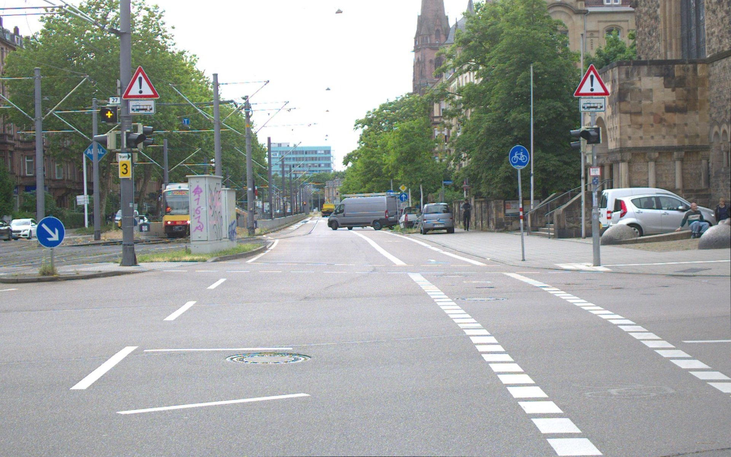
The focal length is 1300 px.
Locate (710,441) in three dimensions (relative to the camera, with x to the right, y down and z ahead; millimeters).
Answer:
(2140, 1329, 8037)

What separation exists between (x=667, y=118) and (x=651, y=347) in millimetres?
39948

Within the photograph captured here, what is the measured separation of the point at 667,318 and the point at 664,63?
3740 cm

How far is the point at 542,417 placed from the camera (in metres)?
8.89

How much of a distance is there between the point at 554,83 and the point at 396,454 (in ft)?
199

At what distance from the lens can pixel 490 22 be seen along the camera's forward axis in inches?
2820

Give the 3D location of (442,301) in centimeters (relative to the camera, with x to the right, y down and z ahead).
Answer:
(115, 112, 1888)

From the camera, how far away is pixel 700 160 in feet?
170

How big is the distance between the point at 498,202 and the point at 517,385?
60.7 m

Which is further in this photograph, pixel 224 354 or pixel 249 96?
pixel 249 96

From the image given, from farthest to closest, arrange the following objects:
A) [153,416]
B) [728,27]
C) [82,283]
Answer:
[728,27] → [82,283] → [153,416]

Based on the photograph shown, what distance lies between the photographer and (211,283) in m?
23.9

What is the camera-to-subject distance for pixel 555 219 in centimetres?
5785

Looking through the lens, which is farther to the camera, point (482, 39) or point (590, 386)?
point (482, 39)

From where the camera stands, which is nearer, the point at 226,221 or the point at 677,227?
the point at 226,221

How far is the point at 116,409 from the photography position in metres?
9.28

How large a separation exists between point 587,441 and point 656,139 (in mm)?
44849

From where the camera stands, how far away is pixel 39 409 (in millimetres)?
9382

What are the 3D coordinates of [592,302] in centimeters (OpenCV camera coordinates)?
(322, 109, 1825)

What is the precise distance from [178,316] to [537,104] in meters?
50.7

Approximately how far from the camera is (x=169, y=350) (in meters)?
12.8

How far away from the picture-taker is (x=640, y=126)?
169 feet

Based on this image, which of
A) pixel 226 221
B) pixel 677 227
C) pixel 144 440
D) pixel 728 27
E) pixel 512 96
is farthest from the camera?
pixel 512 96
